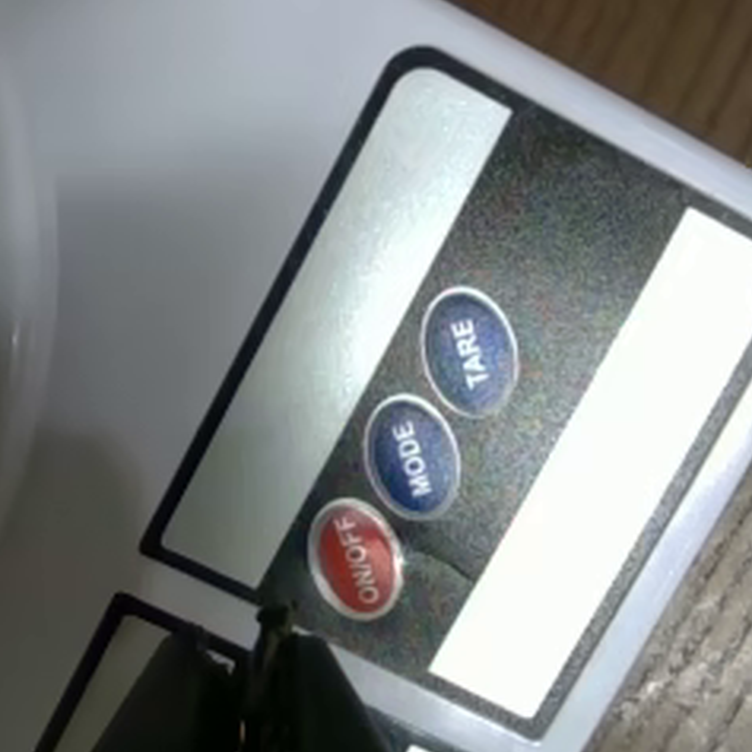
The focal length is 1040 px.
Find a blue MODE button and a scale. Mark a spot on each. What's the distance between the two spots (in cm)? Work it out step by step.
Blue MODE button: pixel (410, 442), depth: about 12.4 cm
Scale: pixel (398, 306), depth: about 12.1 cm
Difference across the image: about 1.6 cm
Depth difference = 12.4 - 12.1 = 0.3 cm
Straight-line distance = sqrt(difference across the image^2 + depth difference^2) = sqrt(1.6^2 + 0.3^2) = 1.6 cm
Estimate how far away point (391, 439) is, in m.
0.124
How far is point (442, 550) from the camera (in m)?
0.126
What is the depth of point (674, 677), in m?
0.142
